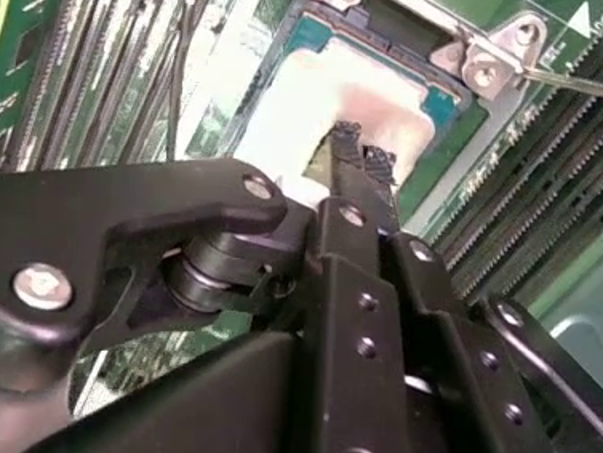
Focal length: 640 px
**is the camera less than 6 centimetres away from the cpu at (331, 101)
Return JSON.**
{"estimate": false}

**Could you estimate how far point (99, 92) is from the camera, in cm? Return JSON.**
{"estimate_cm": 16.6}

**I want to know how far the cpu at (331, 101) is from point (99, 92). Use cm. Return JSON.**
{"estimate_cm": 6.1}

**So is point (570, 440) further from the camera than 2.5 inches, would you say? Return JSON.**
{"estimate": true}

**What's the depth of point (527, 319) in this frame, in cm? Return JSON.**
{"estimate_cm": 12.1}

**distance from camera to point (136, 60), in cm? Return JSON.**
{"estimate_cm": 16.1}

